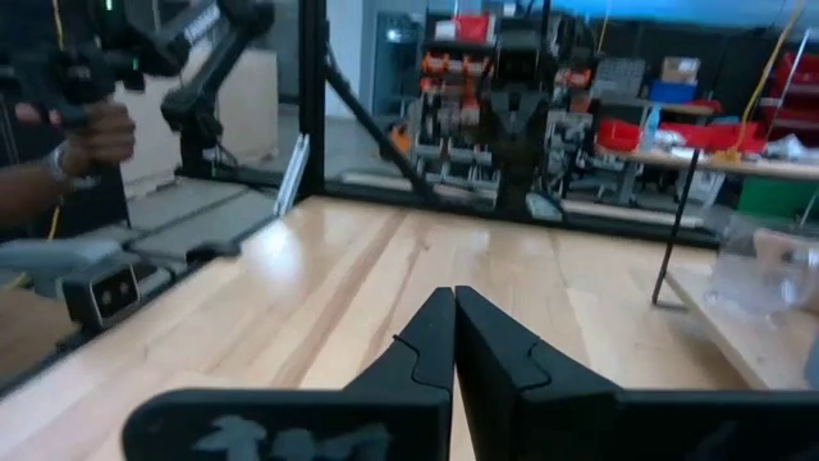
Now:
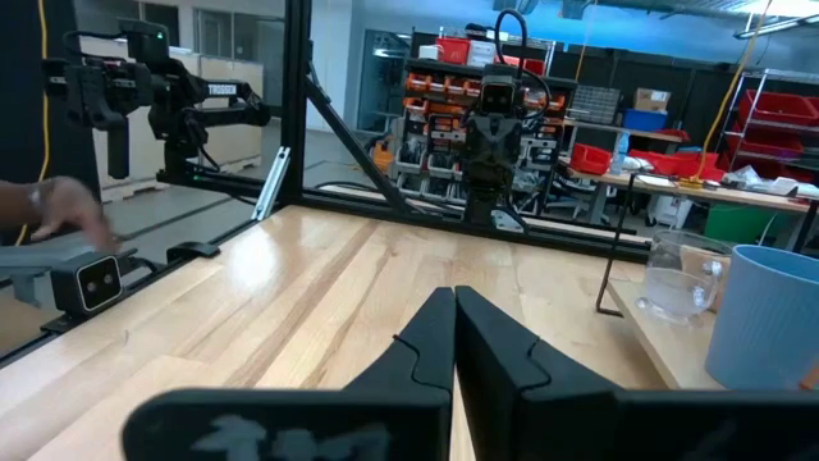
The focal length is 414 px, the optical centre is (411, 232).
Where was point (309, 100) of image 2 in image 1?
[326, 83]
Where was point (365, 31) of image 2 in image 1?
[377, 14]
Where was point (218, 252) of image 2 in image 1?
[239, 253]
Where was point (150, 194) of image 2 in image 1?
[171, 188]
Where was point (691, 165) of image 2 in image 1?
[727, 137]
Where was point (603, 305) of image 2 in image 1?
[661, 298]
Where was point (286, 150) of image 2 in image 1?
[305, 138]
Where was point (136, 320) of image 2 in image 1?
[156, 332]
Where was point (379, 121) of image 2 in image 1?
[395, 105]
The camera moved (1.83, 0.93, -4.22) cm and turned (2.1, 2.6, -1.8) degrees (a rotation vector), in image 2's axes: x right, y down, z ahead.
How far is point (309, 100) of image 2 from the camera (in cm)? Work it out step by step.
Match in image 1: (326, 83)
Lens distortion: small
With the camera's turn undone = (326, 83) rotated by (-2.1, -2.6, 1.8) degrees = (312, 96)
Shift in y = 96 - 100 = -4 px, too small to triangulate
Estimated depth ≈ 72.2 cm
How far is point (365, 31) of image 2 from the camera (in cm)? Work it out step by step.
Match in image 1: (377, 14)
Lens distortion: small
With the camera's turn undone = (377, 14) rotated by (-2.1, -2.6, 1.8) degrees = (365, 31)
Shift in x = 365 - 365 = 0 px, too small to triangulate
Estimated depth ≈ 458.3 cm
